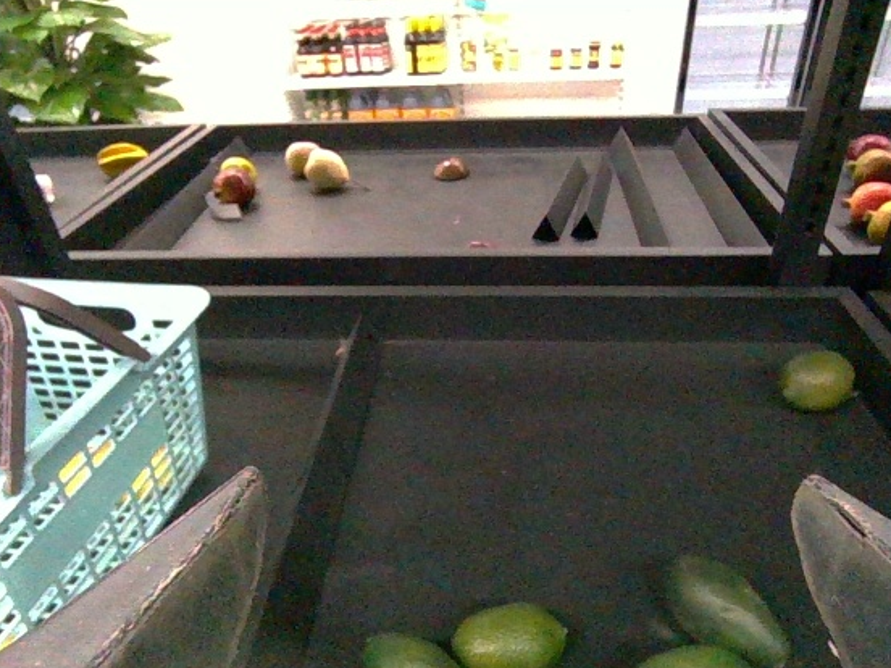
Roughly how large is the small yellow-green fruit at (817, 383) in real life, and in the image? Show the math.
Actual span ≈ 7.2 cm
Edges: (817, 350), (817, 410)
Span in pixels = 410 - 350 = 60 px
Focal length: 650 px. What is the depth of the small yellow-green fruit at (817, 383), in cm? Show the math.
Distance from the camera = focal length × actual span / span in pixels = 650 × 7.2 / 60 = 78.0 cm
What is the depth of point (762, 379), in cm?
79.3
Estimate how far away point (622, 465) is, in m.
0.678
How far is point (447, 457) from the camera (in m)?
0.699
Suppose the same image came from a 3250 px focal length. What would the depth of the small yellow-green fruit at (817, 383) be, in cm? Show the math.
Distance from the camera = focal length × actual span / span in pixels = 3250 × 7.2 / 60 = 390.0 cm
